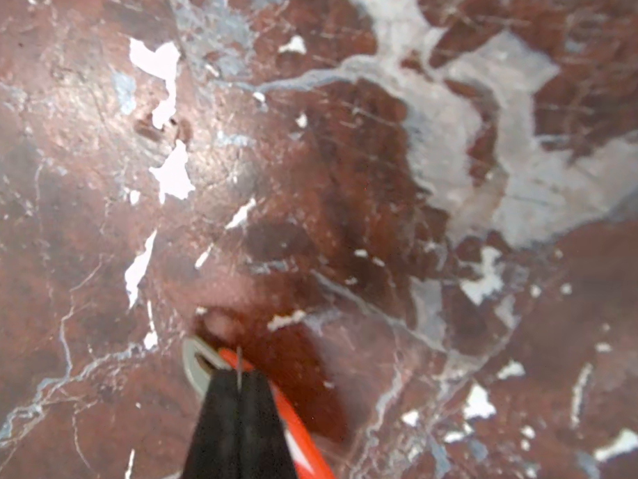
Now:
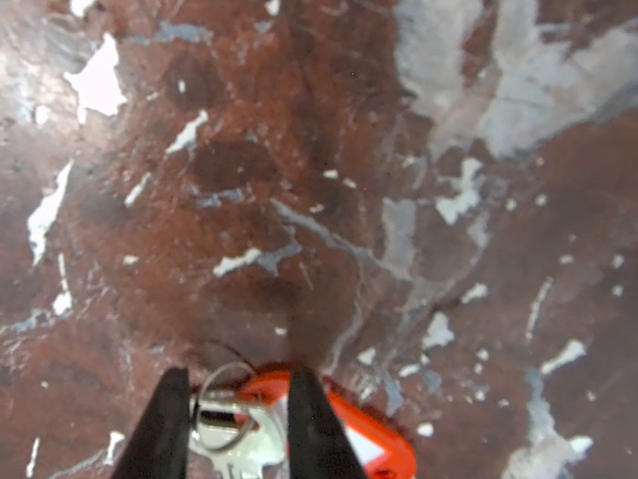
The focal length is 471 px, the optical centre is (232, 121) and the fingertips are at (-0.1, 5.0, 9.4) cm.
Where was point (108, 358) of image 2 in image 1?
[186, 390]
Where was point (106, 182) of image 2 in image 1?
[181, 248]
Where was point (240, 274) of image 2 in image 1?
[289, 331]
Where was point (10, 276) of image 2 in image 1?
[113, 315]
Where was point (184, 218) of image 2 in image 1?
[242, 281]
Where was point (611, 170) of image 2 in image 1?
[637, 265]
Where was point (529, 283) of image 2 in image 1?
[567, 366]
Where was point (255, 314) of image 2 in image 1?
[305, 366]
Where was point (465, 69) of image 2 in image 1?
[472, 171]
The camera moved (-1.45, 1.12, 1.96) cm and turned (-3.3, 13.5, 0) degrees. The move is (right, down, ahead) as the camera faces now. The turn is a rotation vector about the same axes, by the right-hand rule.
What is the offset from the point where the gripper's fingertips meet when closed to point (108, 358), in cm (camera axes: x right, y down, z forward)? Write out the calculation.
In image 1: (186, 390)
Lens distortion: small
With the camera's turn undone = (186, 390) rotated by (3.3, -13.5, 0) degrees = (72, 368)
Disparity in x = 72 − 108 = -36 px
Pixels from centre = 72 − 232 = -160 px
Depth = (focal length × move right − pixels from centre × move ahead) / disparity = (471 × (-1.45) − (-160) × 1.96) / (-36) = (-682.95 − (-313.6)) / (-36) = -369.35 / (-36) = 10.3 cm
Right of the camera ≈ -2.7 cm
Down from the camera ≈ 4.8 cm
From the fingertips = (right, down, depth) − fingertips = (-2.7, 4.8, 10.3) − (-0.1, 5.0, 9.4) = (-2.6, -0.2, 0.9) cm
Would closing now pinch that exact spot? maybe
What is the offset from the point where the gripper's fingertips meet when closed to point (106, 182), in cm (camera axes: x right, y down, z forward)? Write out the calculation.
In image 1: (181, 248)
Lens distortion: small, but non-square pixels can throw off triangulation
Depth ≈ 8.6 cm
Right of the camera = (x − centre x) × depth / focal length = (106 − 232) × 8.6 / 471 = -2.3 cm
Down from the camera = (y − centre y) × depth / focal length = (182 − 121) × 8.6 / 471 = 1.1 cm
From the fingertips = (right, down, depth) − fingertips = (-2.3, 1.1, 8.6) − (-0.1, 5.0, 9.4) = (-2.2, -3.9, -0.8) cm
Would closing now pinch that exact spot? no
